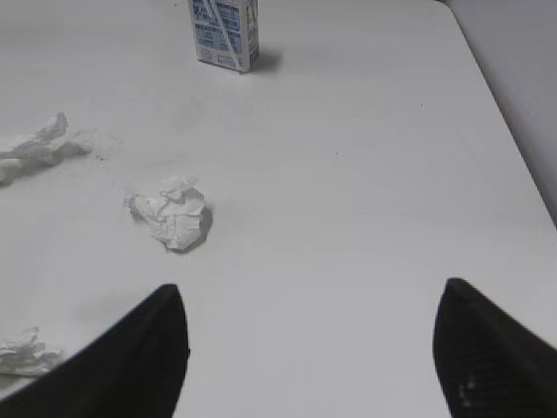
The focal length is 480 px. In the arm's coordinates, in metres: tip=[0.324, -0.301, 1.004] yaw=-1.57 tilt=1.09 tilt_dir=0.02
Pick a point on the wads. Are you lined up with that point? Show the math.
Wads: pixel (20, 352)
Going straight down, the gripper lands: below the picture
Gap right in the picture ≈ -0.187 m
Gap up in the picture ≈ 0.072 m
Picture right, in the arm's axes = (cos(yaw), sin(yaw)) = (cos(-1.57), sin(-1.57)) = (0.001, -1.000)
Picture up, in the arm's axes = (-sin(yaw), cos(yaw)) = (1.000, 0.001)
Move = gap right × picture right + gap up × picture up = -0.187 × (0.001, -1.000) + 0.072 × (1.000, 0.001) = (0.072, 0.187) m
Goal = tip + move = (0.324, -0.301) + (0.072, 0.187) = (0.396, -0.114) m
Length of the move = √(0.072² + 0.187²) = 0.200 m
Lined up (within 0.02 m)? 0.200 ≥ 0.02, so no
